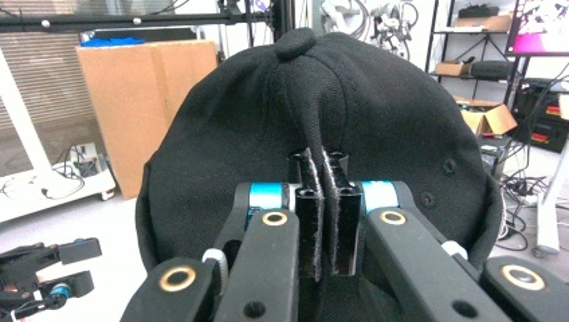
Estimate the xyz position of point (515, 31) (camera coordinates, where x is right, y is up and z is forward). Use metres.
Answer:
(1.060, 0.594, 1.320)

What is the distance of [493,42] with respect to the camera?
267.3 centimetres

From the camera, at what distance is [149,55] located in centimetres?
159.0

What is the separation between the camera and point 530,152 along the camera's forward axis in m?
2.302

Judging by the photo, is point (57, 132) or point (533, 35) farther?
point (57, 132)

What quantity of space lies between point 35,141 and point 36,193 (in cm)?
31.3

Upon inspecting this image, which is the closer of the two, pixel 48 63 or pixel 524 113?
pixel 48 63

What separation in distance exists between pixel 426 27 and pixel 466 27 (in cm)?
39.2

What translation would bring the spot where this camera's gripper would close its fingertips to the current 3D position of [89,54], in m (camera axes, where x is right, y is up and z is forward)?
(-1.000, 0.555, 1.360)

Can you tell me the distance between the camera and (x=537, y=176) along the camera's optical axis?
6.370 feet

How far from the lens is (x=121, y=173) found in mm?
1758

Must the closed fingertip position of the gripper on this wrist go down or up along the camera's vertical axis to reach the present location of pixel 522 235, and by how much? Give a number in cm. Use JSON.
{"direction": "down", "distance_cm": 35.5}

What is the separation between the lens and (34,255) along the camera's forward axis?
31.4 centimetres

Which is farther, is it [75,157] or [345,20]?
[345,20]

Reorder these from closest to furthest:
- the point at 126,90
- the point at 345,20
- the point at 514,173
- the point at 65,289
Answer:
the point at 65,289
the point at 126,90
the point at 514,173
the point at 345,20

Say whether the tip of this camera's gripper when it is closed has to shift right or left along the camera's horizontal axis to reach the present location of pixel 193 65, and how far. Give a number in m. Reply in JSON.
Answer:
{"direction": "left", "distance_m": 0.542}

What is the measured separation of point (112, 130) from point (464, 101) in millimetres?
2815

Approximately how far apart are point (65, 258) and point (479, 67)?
3.177m

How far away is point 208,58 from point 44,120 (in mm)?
1084

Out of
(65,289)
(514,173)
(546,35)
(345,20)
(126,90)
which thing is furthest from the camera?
(345,20)

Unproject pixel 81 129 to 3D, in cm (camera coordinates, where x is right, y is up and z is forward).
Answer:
(-133.8, 21.2, 190.9)

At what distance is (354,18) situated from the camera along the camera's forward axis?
275.6 centimetres

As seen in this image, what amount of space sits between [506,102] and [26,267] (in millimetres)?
3079

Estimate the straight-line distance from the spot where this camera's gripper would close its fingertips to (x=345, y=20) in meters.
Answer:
3.000

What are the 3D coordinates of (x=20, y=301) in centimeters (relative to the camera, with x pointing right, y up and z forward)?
(-23.5, -12.5, 26.0)

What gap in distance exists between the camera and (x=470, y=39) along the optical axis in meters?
2.811

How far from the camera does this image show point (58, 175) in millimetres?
1785
